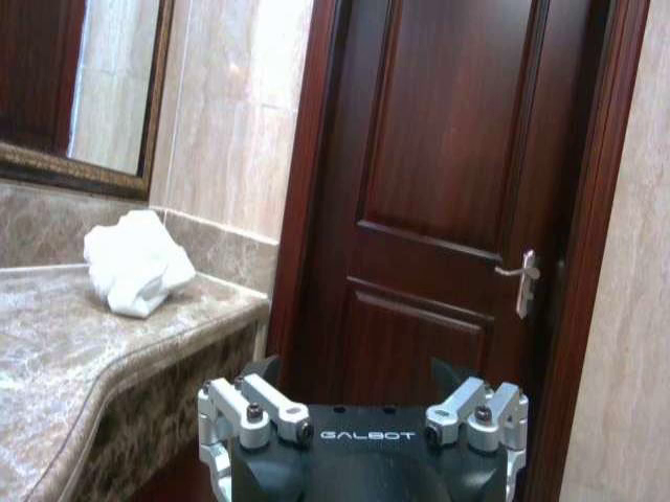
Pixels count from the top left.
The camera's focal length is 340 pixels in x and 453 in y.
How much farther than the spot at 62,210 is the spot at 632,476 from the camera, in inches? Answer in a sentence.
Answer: Along the optical axis, the spot at 632,476 is offset behind the spot at 62,210 by 5.3 in.
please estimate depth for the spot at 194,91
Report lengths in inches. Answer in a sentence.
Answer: The distance between the lens and the spot at 194,91 is 40.4 in.
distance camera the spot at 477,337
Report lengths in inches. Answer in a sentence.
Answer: The spot at 477,337 has a depth from the camera of 38.9 in.
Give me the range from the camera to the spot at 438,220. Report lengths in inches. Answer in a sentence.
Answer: Along the camera's viewing axis, the spot at 438,220 is 39.8 in out.
